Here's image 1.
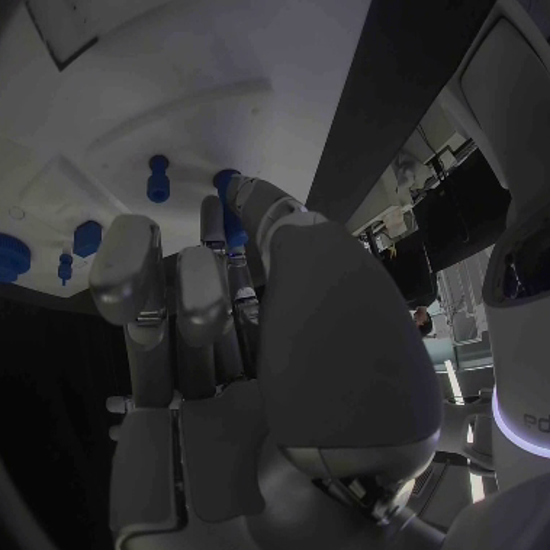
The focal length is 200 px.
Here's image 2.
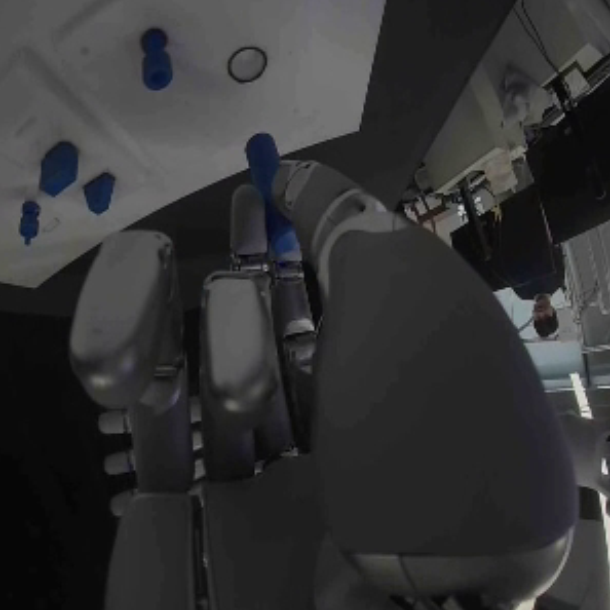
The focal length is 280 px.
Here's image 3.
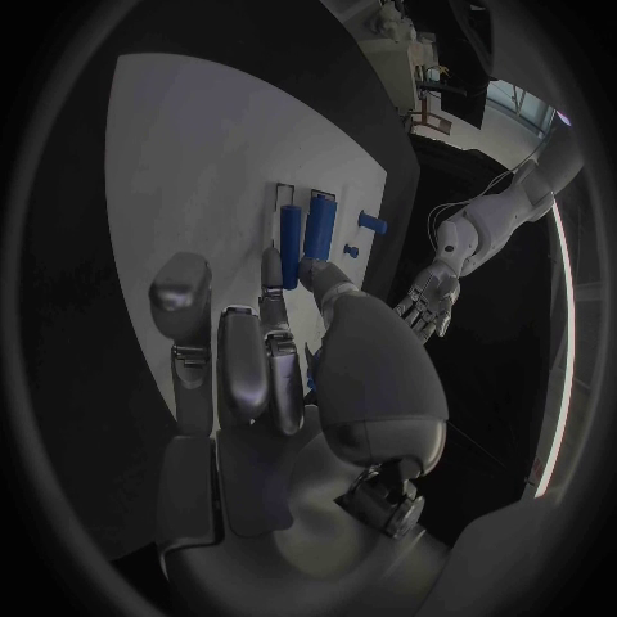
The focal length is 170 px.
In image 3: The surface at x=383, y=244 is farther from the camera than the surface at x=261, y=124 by 30.4 centimetres.
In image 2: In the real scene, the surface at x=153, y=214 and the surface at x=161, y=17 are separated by 16.8 centimetres, point to point.
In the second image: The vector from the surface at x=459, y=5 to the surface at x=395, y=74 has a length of 6.5 centimetres.
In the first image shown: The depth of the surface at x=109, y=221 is 12.1 centimetres.
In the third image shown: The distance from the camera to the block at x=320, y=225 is 15.5 centimetres.
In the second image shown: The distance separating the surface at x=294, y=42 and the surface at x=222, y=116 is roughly 6.0 centimetres.
